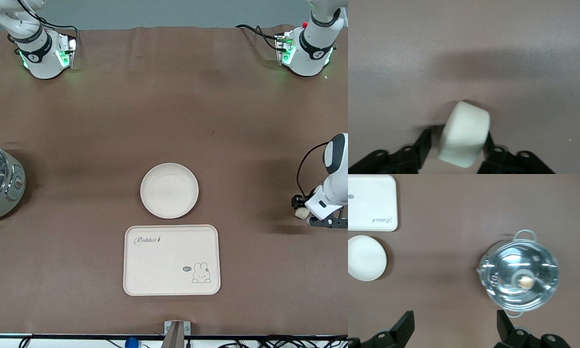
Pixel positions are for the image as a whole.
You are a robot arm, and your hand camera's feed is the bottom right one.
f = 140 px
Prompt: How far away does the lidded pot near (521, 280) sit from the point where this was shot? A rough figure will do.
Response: Maybe 0.41 metres.

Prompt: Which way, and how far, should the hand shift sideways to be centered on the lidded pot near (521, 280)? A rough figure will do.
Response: About 0.18 metres right, I think.

